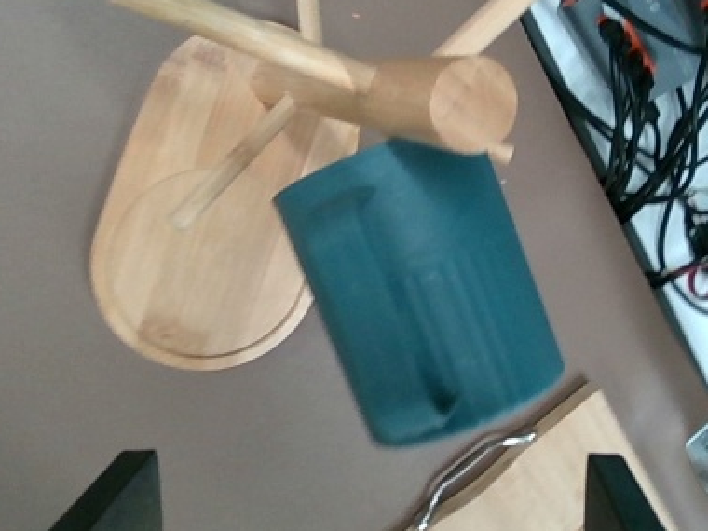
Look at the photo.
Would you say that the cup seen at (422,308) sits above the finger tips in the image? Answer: yes
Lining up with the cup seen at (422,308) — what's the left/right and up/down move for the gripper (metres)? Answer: 0.011 right, 0.031 up
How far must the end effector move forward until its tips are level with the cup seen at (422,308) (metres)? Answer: 0.059
